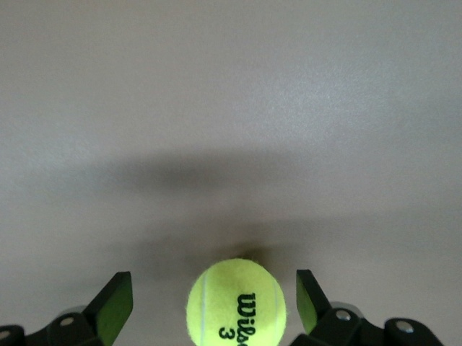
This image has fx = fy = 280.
Question: To aim at the tennis ball, where should the TCP go, across and up or down (mm)?
Answer: 13 millimetres right; 16 millimetres down

